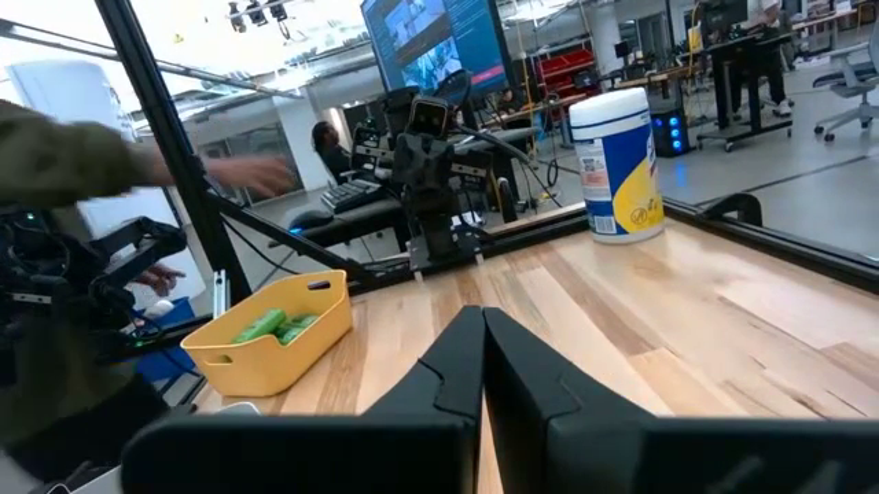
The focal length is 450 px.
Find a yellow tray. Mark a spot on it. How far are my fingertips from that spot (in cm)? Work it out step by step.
Where the fingertips would meet: pixel (483, 325), depth ≈ 10.9 cm
Yellow tray: pixel (254, 368), depth ≈ 49.8 cm
Forward = object depth - fingertip depth = 49.8 - 10.9 = 38.9 cm
Right of the fingertips ≈ -21.9 cm
Down from the fingertips ≈ 11.5 cm
Straight-line distance = √(forward² + right² + down²) = √(38.9² + (-21.9)² + 11.5²) = 46.1 cm
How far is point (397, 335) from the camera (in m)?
0.580
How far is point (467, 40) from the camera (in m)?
1.085
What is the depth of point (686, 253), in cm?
57.6
